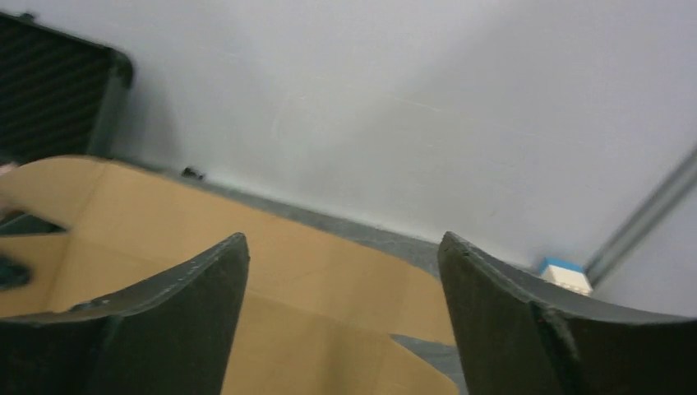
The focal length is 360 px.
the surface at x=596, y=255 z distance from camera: 640 millimeters
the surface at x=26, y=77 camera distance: 519 millimeters
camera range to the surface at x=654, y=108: 491 millimeters
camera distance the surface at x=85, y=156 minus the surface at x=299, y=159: -126 millimeters
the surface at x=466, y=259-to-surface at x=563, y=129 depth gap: 414 millimeters
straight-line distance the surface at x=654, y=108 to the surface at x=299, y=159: 537 millimeters
